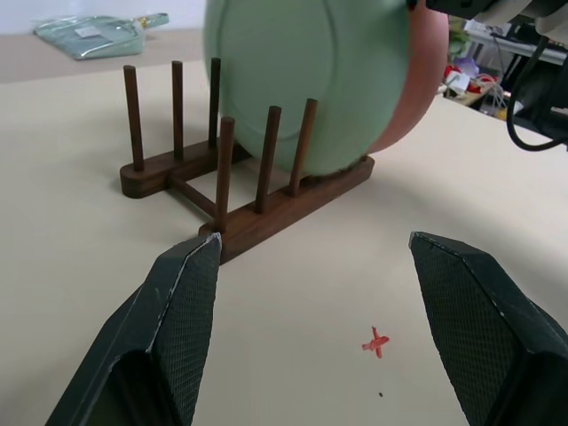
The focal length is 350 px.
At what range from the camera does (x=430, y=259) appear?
92 mm

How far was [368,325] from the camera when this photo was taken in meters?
0.212

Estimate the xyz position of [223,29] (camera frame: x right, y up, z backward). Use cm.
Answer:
(-4.8, 14.9, -28.2)

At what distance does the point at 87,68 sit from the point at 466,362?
557 mm

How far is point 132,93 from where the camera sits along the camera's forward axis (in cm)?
24.0

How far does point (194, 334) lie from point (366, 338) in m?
0.151

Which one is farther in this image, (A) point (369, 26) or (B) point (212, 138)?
(B) point (212, 138)

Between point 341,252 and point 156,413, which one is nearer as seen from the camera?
point 156,413

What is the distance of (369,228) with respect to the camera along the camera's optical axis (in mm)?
293

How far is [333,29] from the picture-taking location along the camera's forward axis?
0.223 metres

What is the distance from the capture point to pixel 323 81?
239 millimetres

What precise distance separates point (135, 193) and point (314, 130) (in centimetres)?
14.4

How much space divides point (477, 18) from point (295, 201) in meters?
0.169

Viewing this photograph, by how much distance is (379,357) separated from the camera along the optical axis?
19.5cm

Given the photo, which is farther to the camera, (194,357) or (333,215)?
(333,215)

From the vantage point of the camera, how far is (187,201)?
0.921ft

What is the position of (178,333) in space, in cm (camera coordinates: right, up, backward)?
(-2.0, -2.3, -6.8)

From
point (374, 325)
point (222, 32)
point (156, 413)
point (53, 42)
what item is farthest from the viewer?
point (53, 42)

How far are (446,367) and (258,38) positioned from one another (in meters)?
0.252

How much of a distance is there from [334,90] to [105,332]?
0.706 ft

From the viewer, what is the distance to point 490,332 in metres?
0.066

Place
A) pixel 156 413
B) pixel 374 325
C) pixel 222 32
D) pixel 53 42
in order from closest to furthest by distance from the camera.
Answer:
1. pixel 156 413
2. pixel 374 325
3. pixel 222 32
4. pixel 53 42

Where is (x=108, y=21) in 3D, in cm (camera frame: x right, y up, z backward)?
(-29.1, 32.3, -58.1)
